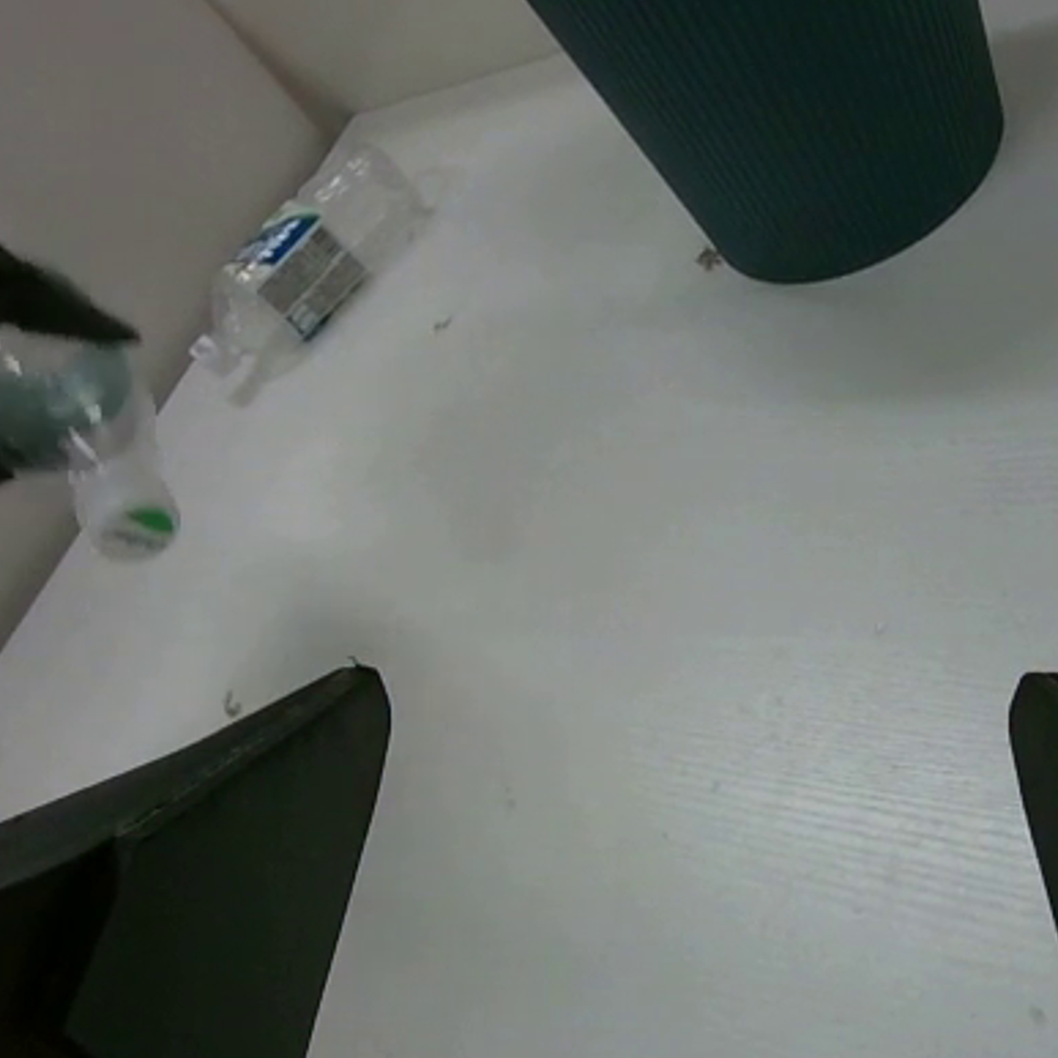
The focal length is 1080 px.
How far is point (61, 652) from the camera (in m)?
0.698
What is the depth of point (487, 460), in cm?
58.9
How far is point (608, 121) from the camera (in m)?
0.746
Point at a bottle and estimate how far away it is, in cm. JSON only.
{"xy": [61, 408], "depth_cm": 42.1}
